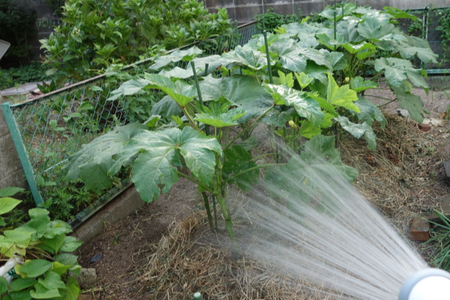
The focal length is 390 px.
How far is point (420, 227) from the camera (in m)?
2.26
